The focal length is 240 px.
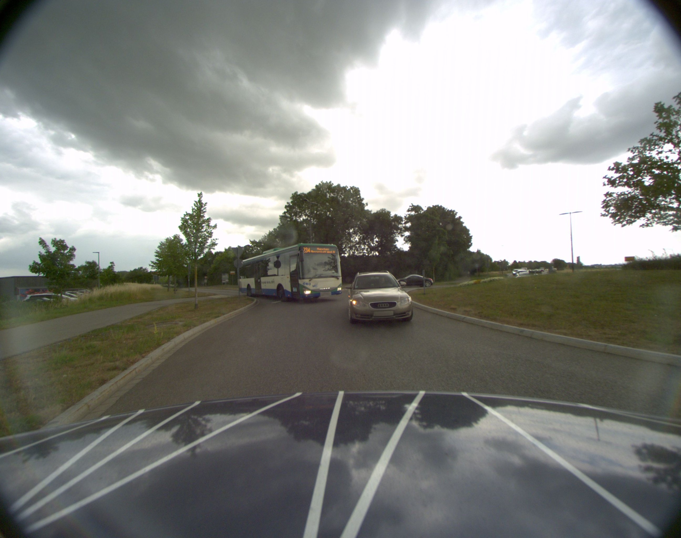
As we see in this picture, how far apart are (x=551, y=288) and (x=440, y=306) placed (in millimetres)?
4090

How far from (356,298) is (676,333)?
6.48 metres

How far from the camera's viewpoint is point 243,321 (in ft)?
28.4

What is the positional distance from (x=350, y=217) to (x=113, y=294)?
33.6 meters

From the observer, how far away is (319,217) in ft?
123

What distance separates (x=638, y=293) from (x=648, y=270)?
4876mm

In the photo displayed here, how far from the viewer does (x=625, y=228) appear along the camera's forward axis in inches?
429

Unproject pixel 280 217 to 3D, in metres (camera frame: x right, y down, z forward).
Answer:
(-10.38, -9.10, 40.25)

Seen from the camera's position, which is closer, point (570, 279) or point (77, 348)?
point (77, 348)

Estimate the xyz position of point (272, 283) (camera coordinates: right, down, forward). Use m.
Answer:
(-4.16, 0.73, 14.36)

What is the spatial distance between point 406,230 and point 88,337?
41.8 m

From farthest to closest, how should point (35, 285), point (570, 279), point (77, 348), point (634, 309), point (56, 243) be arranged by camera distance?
point (35, 285)
point (56, 243)
point (570, 279)
point (634, 309)
point (77, 348)

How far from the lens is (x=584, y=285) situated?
28.0 ft

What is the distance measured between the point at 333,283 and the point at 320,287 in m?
0.83

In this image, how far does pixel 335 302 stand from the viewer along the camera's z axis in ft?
41.8

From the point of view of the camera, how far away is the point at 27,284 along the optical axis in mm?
49443

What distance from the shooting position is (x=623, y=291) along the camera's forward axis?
7297 millimetres

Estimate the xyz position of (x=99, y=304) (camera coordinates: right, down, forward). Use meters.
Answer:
(-14.75, 2.02, 14.59)

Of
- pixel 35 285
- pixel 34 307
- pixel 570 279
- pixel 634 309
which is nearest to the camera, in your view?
pixel 634 309

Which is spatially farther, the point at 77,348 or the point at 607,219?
the point at 607,219

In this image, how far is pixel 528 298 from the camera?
823 centimetres

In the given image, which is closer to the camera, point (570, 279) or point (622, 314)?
point (622, 314)

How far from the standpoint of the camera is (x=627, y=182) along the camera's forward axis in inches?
438
